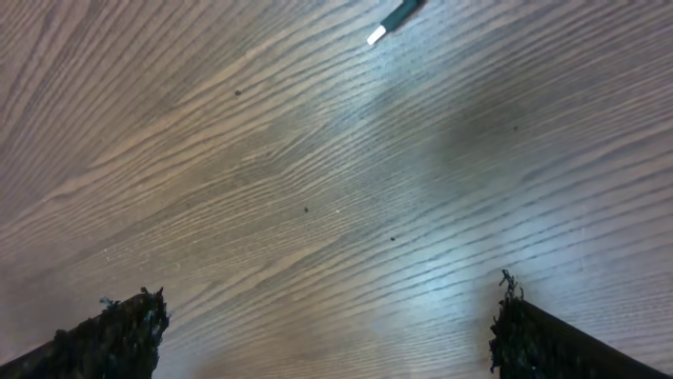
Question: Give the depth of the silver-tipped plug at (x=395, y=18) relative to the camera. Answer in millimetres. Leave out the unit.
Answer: 216

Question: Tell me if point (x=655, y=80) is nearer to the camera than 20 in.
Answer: Yes

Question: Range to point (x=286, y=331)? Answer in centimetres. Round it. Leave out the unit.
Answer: 35

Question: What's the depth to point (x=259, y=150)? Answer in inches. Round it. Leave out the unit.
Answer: 11

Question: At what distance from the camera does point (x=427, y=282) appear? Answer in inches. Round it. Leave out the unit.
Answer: 11

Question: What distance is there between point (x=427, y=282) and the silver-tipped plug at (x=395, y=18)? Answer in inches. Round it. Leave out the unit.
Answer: 8

